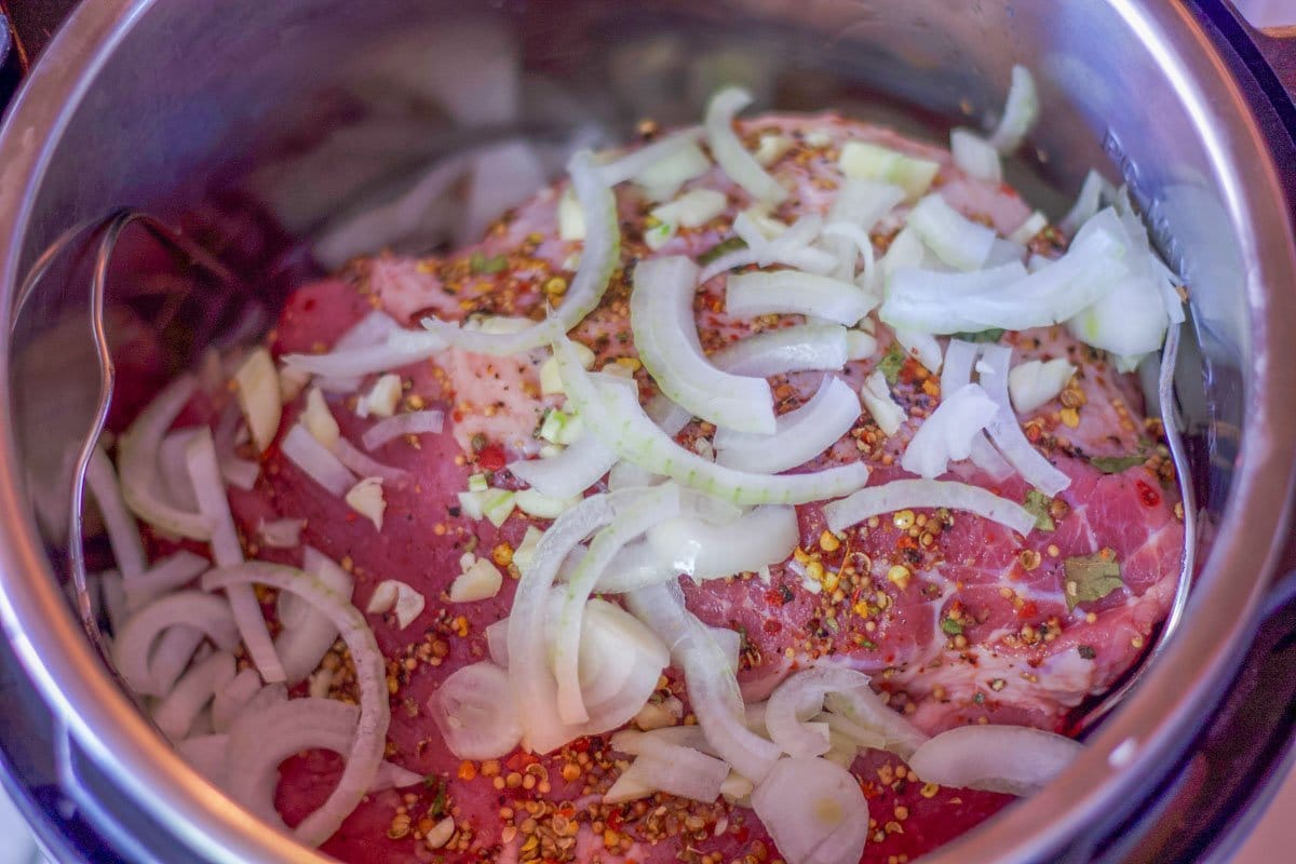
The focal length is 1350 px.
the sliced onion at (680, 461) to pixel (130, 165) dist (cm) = 13.2
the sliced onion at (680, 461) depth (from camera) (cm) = 25.7
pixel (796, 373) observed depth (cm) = 26.8
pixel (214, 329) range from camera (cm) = 31.7
